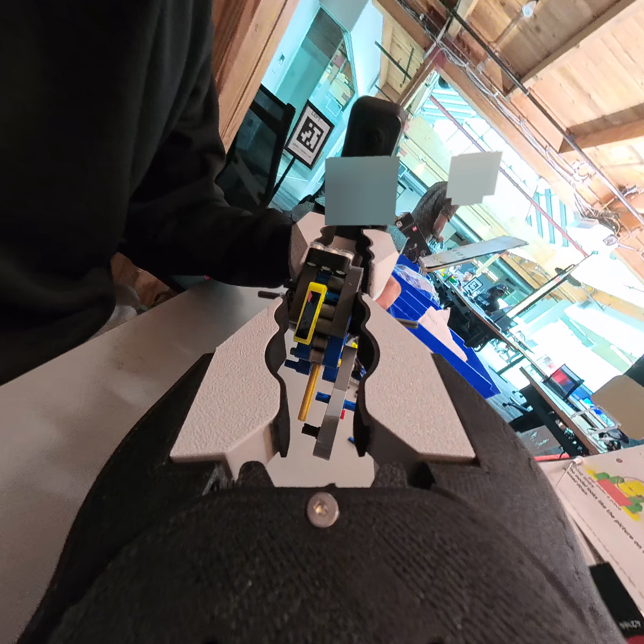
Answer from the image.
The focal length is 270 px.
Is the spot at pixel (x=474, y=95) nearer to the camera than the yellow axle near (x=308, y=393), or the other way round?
the yellow axle near (x=308, y=393)

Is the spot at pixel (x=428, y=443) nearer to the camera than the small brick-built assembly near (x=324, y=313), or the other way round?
the spot at pixel (x=428, y=443)

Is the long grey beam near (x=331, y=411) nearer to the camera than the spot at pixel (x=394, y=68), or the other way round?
the long grey beam near (x=331, y=411)

